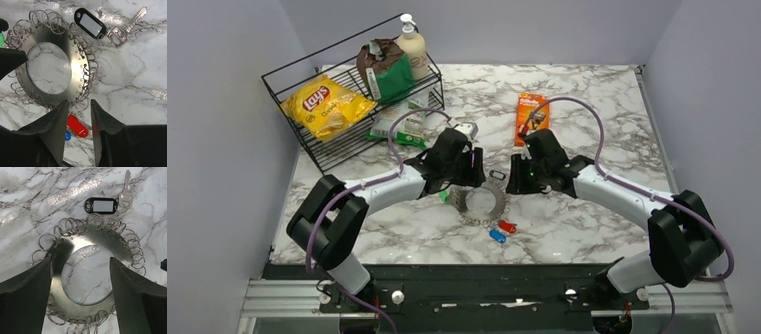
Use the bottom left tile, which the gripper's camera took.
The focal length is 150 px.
[INFO] remaining stroke from the gripper tips to the silver key located at column 126, row 192: 11 centimeters
[INFO] the silver key located at column 126, row 192 sideways correction: right by 6 centimeters
[INFO] range to the black tag located at column 101, row 206 from gripper tips: 9 centimeters
